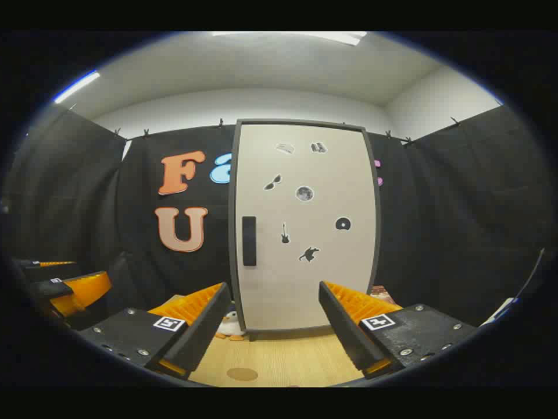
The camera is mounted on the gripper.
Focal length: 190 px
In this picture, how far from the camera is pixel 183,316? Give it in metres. 0.080 metres
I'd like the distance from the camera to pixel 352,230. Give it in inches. 17.0 inches
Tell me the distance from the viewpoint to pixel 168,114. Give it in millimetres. 1209 millimetres
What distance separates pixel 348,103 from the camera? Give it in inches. 60.8 inches
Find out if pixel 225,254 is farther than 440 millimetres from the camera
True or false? True
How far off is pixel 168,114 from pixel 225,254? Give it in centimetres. 144.1 centimetres
